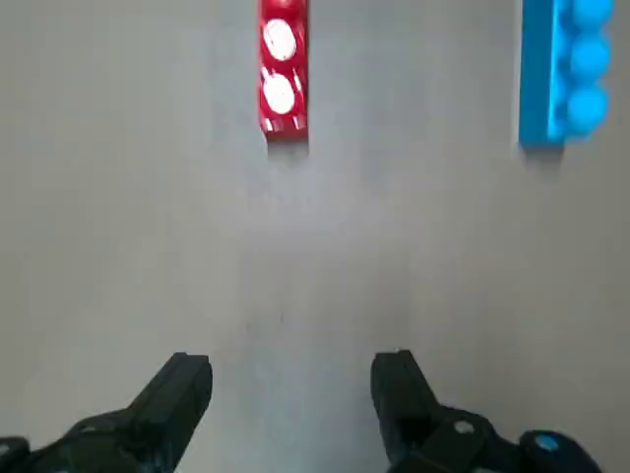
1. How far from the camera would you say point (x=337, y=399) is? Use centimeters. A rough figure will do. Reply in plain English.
The estimated depth of point (x=337, y=399) from the camera is 30 cm.
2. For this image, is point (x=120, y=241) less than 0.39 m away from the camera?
Yes
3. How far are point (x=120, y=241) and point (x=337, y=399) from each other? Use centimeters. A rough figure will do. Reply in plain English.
The direct distance between point (x=120, y=241) and point (x=337, y=399) works out to 21 cm.
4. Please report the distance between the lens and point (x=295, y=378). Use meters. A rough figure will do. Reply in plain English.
Point (x=295, y=378) lies at roughly 0.30 m from the camera.
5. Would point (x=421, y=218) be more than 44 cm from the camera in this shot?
No
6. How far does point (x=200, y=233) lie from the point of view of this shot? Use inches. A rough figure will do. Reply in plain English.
From the lens, point (x=200, y=233) is about 12 in away.
